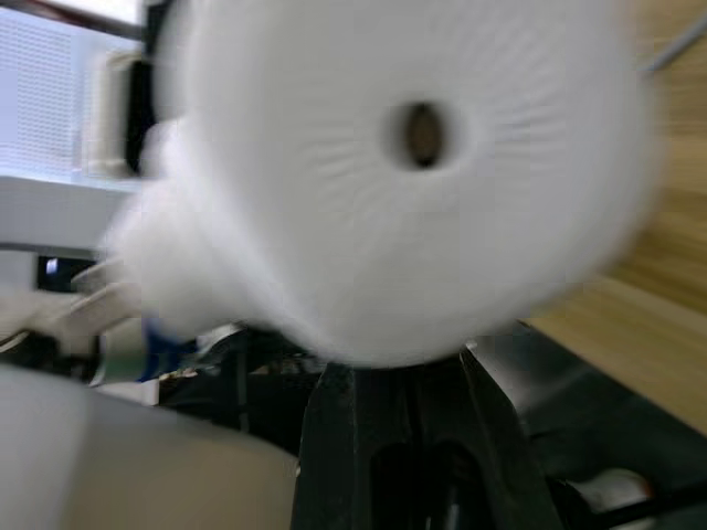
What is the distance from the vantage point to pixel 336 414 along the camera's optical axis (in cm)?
6.2

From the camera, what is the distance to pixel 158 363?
314 mm

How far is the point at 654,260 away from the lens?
0.740 ft

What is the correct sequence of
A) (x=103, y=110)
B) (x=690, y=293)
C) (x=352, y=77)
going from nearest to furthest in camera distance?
(x=352, y=77), (x=103, y=110), (x=690, y=293)

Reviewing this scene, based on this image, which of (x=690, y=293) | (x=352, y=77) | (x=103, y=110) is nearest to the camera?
(x=352, y=77)

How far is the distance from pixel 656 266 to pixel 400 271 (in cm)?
22.6

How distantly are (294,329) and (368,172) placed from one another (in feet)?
0.081

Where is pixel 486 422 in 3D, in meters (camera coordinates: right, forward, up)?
(0.019, 0.061, -0.022)

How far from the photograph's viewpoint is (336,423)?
0.061 m

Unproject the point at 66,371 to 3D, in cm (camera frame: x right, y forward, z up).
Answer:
(-18.8, 27.9, -6.7)

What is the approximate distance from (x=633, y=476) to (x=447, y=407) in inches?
40.13

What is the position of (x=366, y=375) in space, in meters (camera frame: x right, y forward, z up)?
(0.002, 0.067, -0.017)

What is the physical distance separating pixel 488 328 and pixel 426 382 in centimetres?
1.3

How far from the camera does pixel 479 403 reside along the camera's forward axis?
6.4cm

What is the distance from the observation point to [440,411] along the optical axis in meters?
0.062

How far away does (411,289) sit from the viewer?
57mm

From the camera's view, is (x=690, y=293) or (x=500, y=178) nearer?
(x=500, y=178)

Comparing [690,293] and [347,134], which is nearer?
[347,134]

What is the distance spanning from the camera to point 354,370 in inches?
2.67

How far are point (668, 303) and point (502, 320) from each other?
0.688 ft

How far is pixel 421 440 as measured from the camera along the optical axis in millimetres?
60
